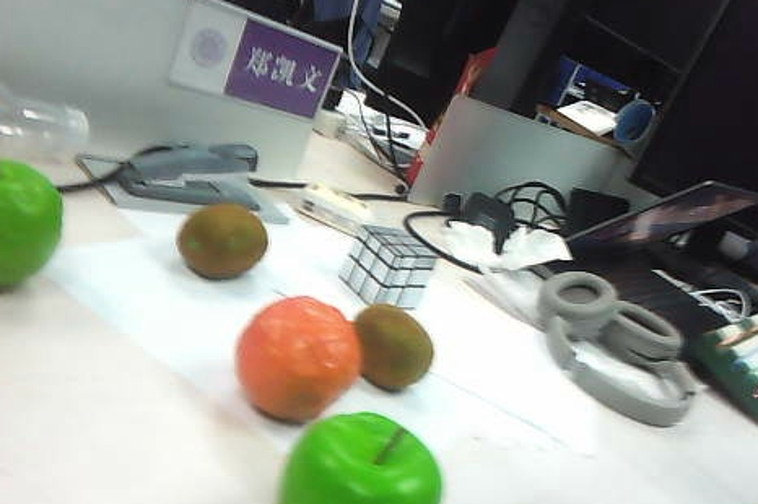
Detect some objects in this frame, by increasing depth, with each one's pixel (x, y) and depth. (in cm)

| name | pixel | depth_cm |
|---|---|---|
| orange fruit | [298, 355] | 43.2 |
| white paper sheet | [192, 324] | 51.8 |
| orange fruit | [218, 241] | 56.8 |
| gray stapler | [182, 173] | 68.0 |
| purple name plate | [280, 69] | 77.7 |
| gray headphones | [573, 306] | 79.2 |

